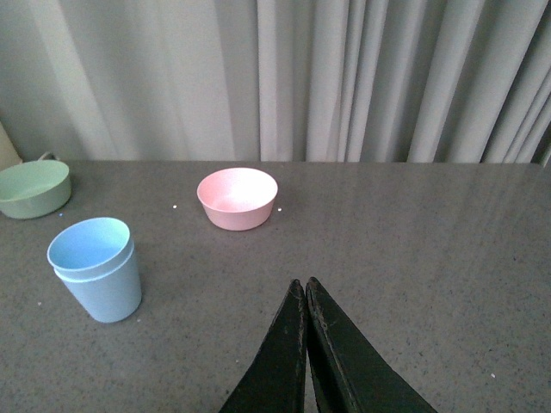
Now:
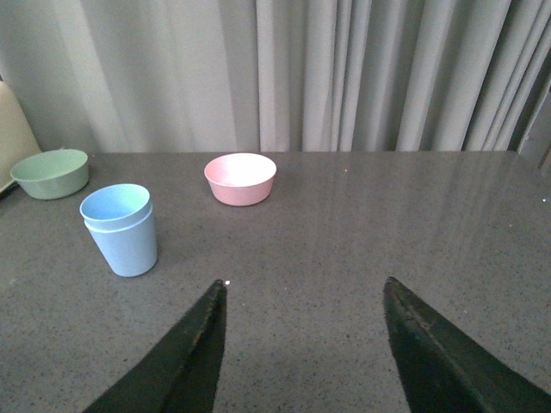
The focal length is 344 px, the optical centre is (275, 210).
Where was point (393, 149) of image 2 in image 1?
[406, 158]
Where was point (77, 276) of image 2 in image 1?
[51, 320]
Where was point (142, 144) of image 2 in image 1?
[131, 150]
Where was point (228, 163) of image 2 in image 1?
[223, 181]
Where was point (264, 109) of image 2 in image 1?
[265, 116]
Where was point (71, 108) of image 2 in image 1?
[53, 111]
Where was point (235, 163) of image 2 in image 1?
[231, 181]
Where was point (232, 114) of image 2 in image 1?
[229, 121]
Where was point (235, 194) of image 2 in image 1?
[231, 217]
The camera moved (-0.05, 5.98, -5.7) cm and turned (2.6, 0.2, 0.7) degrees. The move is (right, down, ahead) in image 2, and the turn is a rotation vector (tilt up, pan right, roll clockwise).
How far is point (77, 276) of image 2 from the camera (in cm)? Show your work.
Match in image 1: (51, 320)
Lens distortion: small
Corrected for the turn = (51, 320) rotated by (-2.6, -0.2, -0.7) degrees = (47, 341)
Disparity in y = 341 - 276 = 65 px
Pixels from centre = 341 - 210 = 131 px
Depth = (focal length * move down - pixels from centre * move ahead) / disparity = (344 * 5.98 - 131 * (-5.7)) / 65 = (2057.12 - (-746.7)) / 65 = 2803.82 / 65 = 43.1 cm
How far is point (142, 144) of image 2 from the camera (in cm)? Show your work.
Match in image 1: (131, 150)
Lens distortion: small
Corrected for the turn = (131, 150) rotated by (-2.6, -0.2, -0.7) degrees = (130, 168)
Disparity in y = 168 - 144 = 24 px
Pixels from centre = 168 - 210 = -42 px
Depth = (focal length * move down - pixels from centre * move ahead) / disparity = (344 * 5.98 - (-42) * (-5.7)) / 24 = (2057.12 - 239.4) / 24 = 1817.72 / 24 = 75.7 cm
